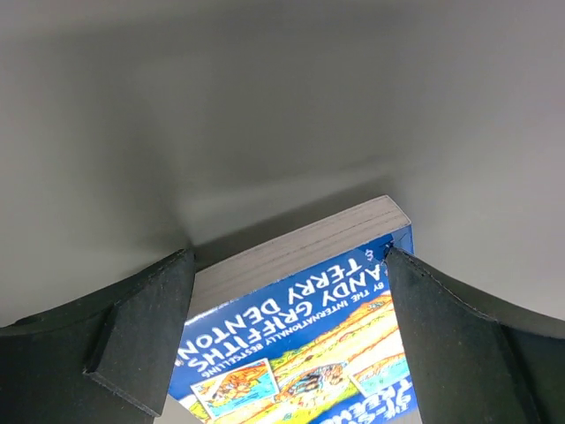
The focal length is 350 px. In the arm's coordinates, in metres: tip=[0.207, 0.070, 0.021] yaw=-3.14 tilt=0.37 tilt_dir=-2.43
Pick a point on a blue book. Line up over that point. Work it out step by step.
Blue book: at (305, 348)
Going straight down, the gripper lands at: (289, 256)
Error right in the picture ≈ 0.004 m
Error up in the picture ≈ -0.051 m
Picture right, in the arm's axes = (cos(yaw), sin(yaw)) = (cos(-3.14), sin(-3.14)) = (-1.000, -0.002)
Picture up, in the arm's axes = (-sin(yaw), cos(yaw)) = (0.002, -1.000)
Move = error right * picture right + error up * picture up = 0.004 * (-1.000, -0.002) + (-0.051) * (0.002, -1.000) = (-0.004, 0.051) m
Target = tip + move = (0.207, 0.070) + (-0.004, 0.051) = (0.203, 0.121) m
Distance to move = sqrt((-0.004)^2 + 0.051^2) = 0.051 m
Lined up before moving (within 0.02 m)? 0.051 >= 0.02, so no
